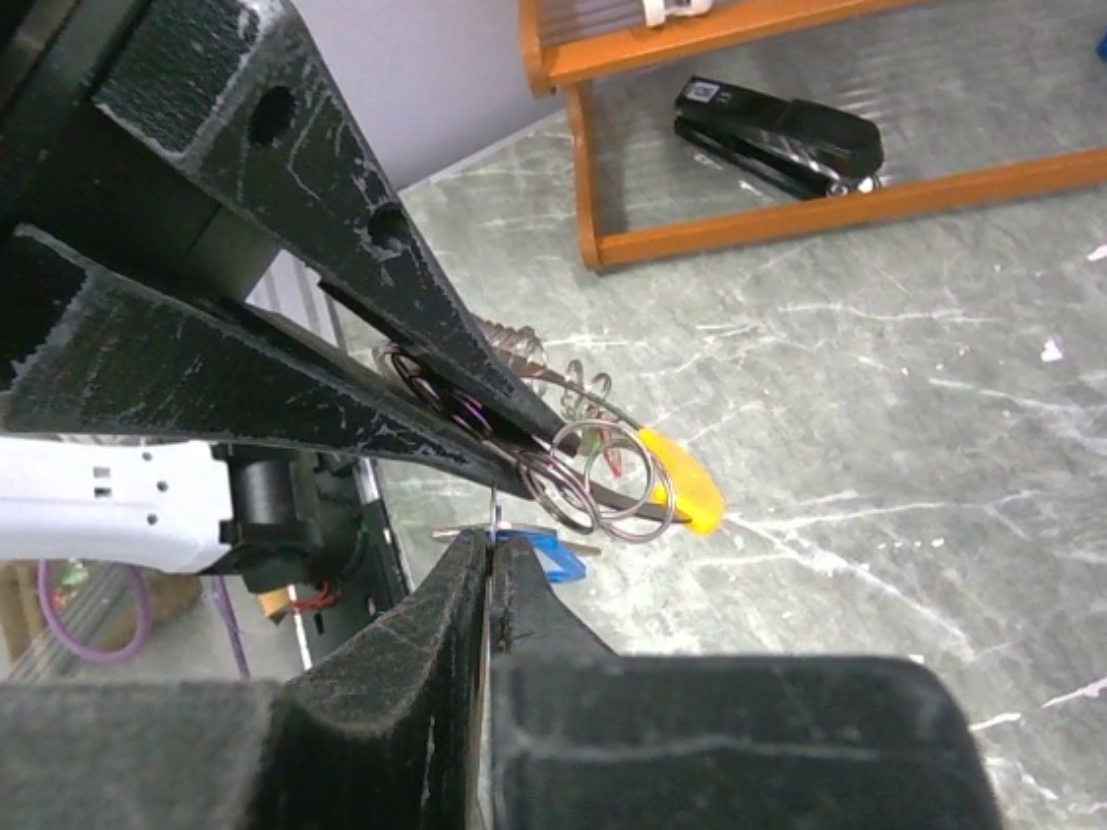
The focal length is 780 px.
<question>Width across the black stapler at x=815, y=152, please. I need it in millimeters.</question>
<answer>About 55mm.</answer>
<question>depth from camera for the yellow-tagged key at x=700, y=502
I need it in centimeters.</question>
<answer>Looks like 19.9cm.</answer>
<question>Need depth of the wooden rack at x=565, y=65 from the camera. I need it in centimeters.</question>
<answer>Looks like 42.4cm.</answer>
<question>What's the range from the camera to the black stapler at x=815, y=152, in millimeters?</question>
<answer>Maybe 488mm.</answer>
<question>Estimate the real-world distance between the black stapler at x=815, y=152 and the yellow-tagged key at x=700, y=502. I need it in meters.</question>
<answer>The distance is about 0.379m.</answer>
